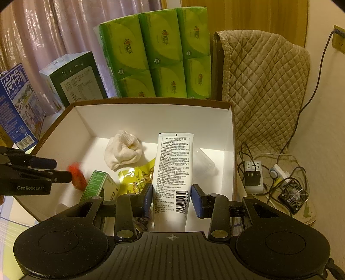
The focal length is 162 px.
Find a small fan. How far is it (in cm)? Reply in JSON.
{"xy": [293, 196], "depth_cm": 50.6}
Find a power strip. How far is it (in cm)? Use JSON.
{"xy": [254, 189], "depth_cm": 56.0}
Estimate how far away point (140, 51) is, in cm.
29.9
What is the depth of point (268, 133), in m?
0.635
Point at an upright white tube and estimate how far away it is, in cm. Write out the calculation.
Location: (174, 163)
Edges: (152, 181), (191, 183)
Size in pixels = sqrt((191 - 152)**2 + (183 - 181)**2) = 39 px
Physical size ~ 3.1 cm
Distance from the camera = focal length * physical size / size in pixels = 162 * 3.1 / 39 = 12.9 cm
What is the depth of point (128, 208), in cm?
7.6
